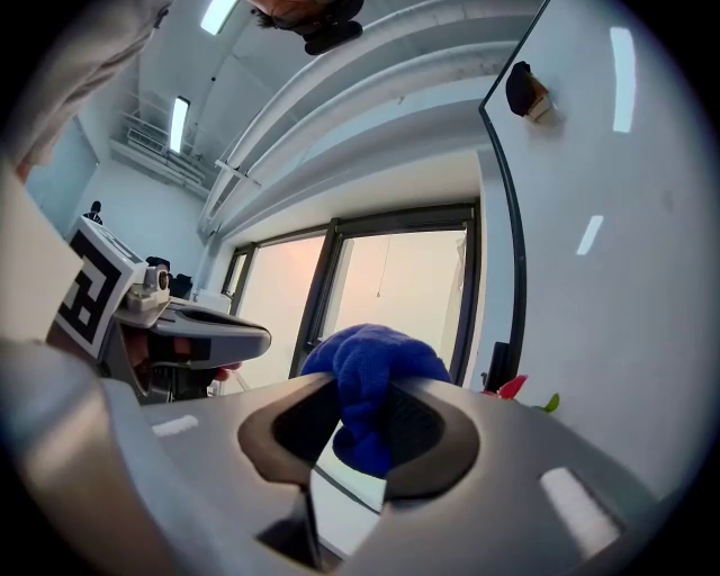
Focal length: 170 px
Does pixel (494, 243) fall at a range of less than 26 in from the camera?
yes

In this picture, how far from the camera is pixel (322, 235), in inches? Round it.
53

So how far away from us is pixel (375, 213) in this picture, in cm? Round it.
103

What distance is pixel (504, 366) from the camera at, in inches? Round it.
7

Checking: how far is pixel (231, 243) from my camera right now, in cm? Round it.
261

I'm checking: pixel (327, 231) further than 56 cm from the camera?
yes

